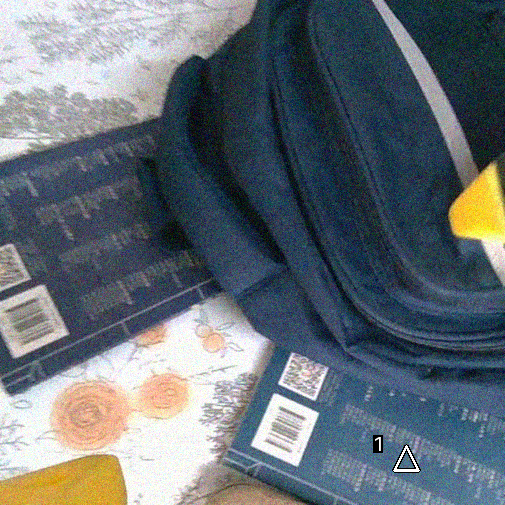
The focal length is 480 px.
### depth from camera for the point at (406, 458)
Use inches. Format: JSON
{"result_in": 11.5}

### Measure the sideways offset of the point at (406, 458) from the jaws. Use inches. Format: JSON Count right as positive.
{"right_in": 2.2}

